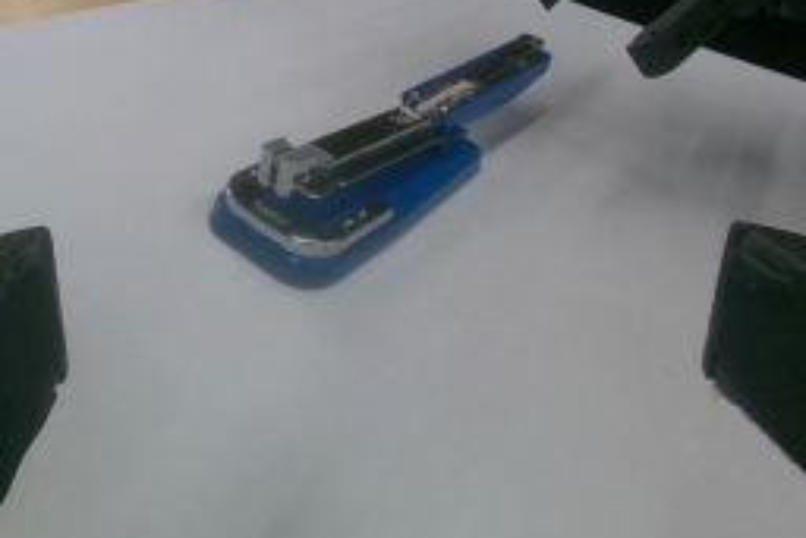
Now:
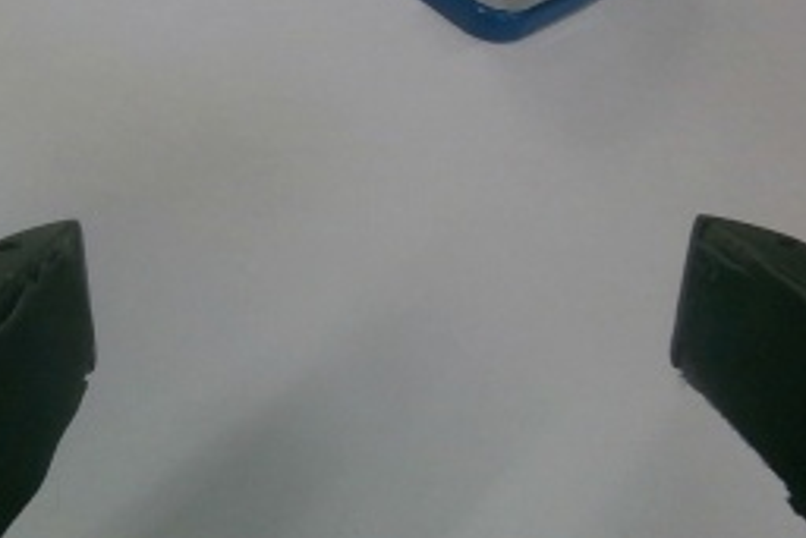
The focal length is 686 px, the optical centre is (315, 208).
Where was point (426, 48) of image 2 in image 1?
[239, 305]
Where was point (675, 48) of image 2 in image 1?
[489, 273]
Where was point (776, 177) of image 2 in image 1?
[601, 410]
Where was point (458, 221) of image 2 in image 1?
[278, 529]
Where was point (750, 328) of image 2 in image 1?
on the gripper
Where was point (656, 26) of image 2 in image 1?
[469, 250]
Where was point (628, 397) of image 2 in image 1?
out of view
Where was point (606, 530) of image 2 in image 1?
out of view
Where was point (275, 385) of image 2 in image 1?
out of view
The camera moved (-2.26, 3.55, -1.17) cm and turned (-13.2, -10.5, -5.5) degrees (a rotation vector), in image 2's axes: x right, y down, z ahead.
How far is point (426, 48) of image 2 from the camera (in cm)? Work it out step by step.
Match in image 1: (239, 305)
Lens distortion: small
Without the rotation = (239, 305) rotated by (13.2, 10.5, 5.5) degrees = (364, 144)
Shift in y = 144 - 48 = 96 px
Pixels from centre = 144 - 208 = -64 px
Depth = (focal length × move down - pixels from centre × move ahead) / shift = (686 × 3.55 - (-64) × (-1.17)) / 96 = (2435.3 - 74.88) / 96 = 2360.42 / 96 = 24.6 cm
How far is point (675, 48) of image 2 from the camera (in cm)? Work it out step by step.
Match in image 1: (489, 273)
Lens distortion: small
Without the rotation = (489, 273) rotated by (13.2, 10.5, 5.5) degrees = (632, 137)
Shift in y = 137 - 48 = 89 px
Pixels from centre = 137 - 208 = -71 px
Depth = (focal length × move down - pixels from centre × move ahead) / shift = (686 × 3.55 - (-71) × (-1.17)) / 89 = (2435.3 - 83.07) / 89 = 2352.23 / 89 = 26.4 cm
